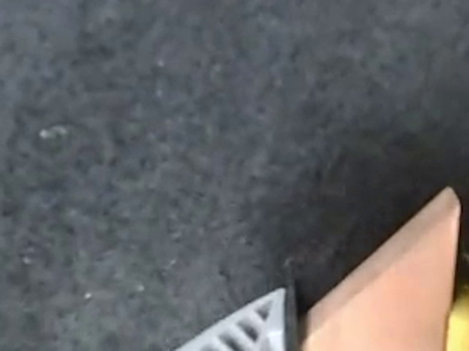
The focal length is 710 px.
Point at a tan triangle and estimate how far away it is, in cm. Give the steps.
Position in the image: (389, 317)
Opposite edges: (310, 309), (446, 322)
Size in the image = √((446 − 310)² + (322 − 309)²) = 137 px
Physical size ≈ 2.1 cm
Depth = focal length × physical size ÷ size in the image = 710 × 2.1 ÷ 137 = 10.9 cm
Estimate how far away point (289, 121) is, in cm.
9.8
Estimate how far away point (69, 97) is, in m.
0.094
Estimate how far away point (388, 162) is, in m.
0.103
